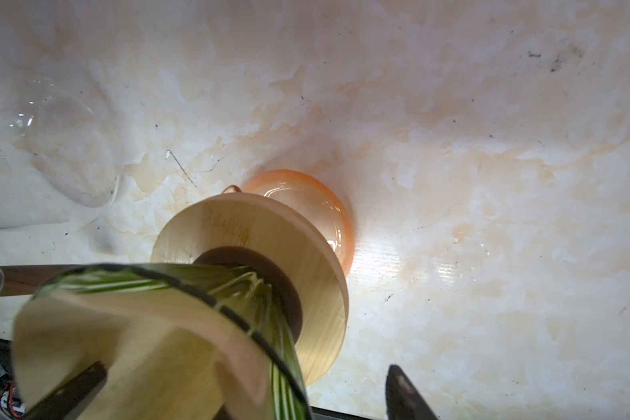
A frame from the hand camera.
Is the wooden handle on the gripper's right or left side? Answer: Left.
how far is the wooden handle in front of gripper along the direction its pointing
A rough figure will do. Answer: 4 inches.
